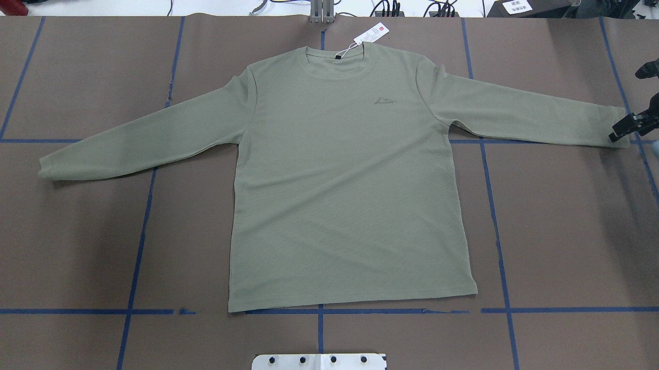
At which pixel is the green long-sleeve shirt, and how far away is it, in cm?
(346, 193), 85.4 cm
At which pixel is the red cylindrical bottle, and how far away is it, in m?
(9, 7), 1.119 m
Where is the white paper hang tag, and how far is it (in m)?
(377, 32), 1.024 m
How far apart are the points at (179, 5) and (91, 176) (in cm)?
67.4
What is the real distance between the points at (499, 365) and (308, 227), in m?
0.484
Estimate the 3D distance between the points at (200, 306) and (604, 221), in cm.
92.9
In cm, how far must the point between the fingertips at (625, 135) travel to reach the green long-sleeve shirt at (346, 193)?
72.0
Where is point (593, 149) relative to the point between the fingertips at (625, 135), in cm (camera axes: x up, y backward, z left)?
-3.5, 0.6, 8.6
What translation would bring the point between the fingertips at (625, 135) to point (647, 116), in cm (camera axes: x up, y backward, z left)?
2.7, 10.1, 3.3
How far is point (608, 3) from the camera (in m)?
1.151
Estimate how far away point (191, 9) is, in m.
1.191
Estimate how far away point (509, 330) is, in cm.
75.0
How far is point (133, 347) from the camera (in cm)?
73.1
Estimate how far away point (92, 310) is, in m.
0.752
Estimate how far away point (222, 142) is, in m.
0.885
